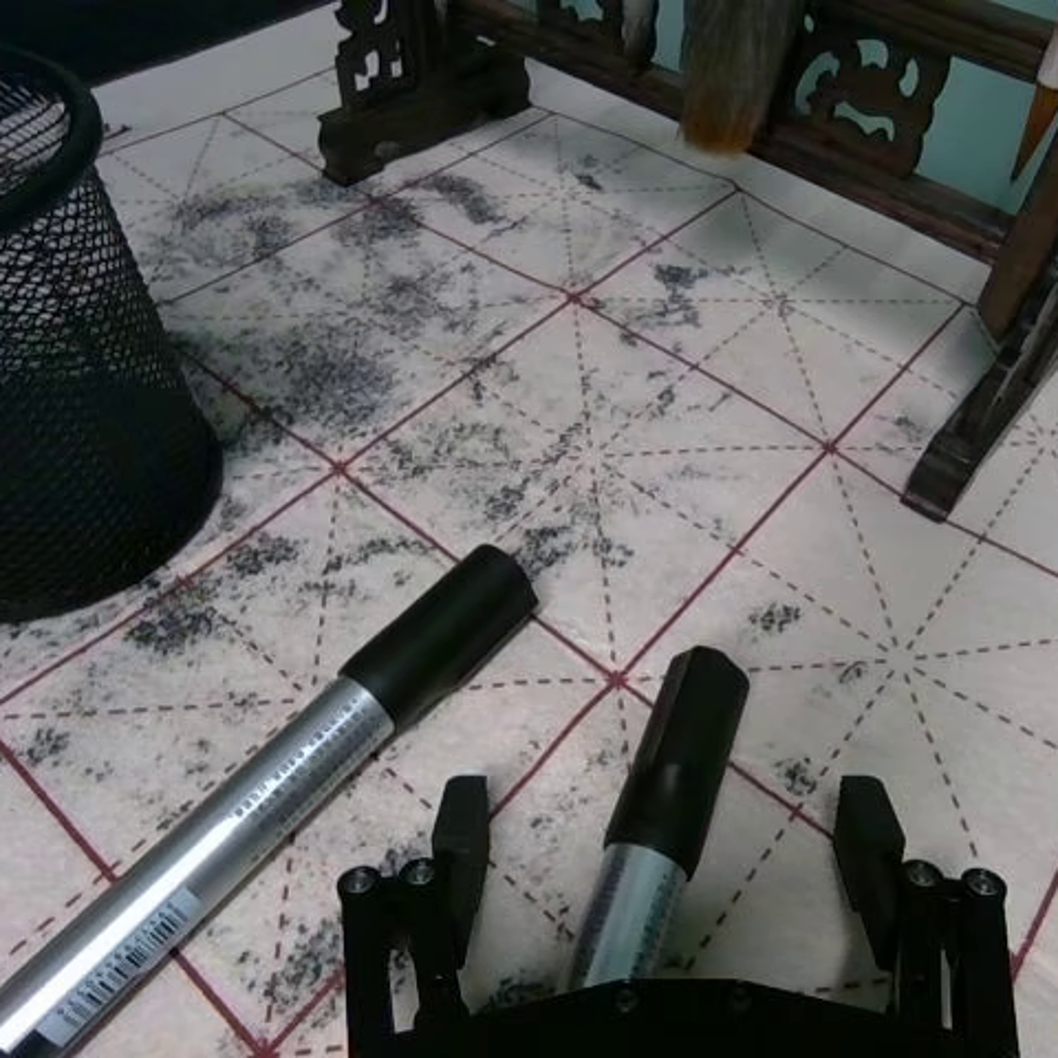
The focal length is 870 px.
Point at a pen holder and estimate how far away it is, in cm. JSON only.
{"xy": [23, 373], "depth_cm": 17.1}
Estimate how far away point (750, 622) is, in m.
0.22
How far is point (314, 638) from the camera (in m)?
0.21
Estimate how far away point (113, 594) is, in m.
0.21
